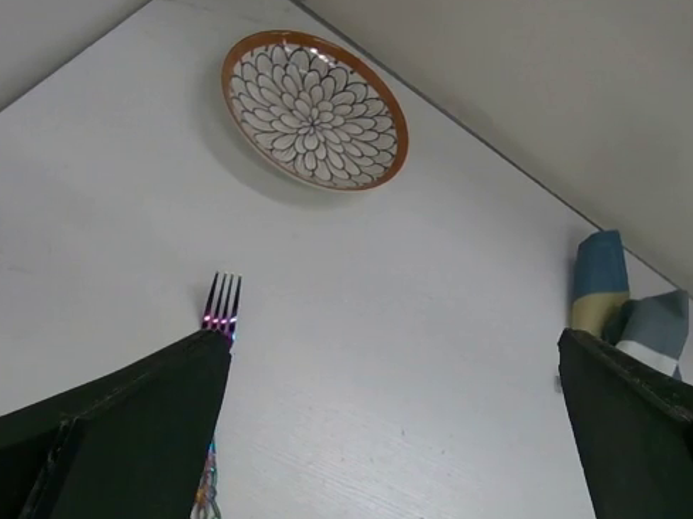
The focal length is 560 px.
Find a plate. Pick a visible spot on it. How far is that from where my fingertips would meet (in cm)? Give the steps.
Where the fingertips would meet: at (391, 342), depth ~ 14.9 cm
Plate: at (313, 109), depth ~ 59.9 cm
Forward = object depth - fingertip depth = 59.9 - 14.9 = 45.0 cm
Right of the fingertips ~ -10.2 cm
Down from the fingertips ~ -20.2 cm
Distance = sqrt(forward**2 + right**2 + down**2) = sqrt(45.0**2 + (-10.2)**2 + (-20.2)**2) = 50.4 cm
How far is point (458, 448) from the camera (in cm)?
51.3
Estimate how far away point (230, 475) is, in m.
0.406
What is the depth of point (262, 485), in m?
0.414
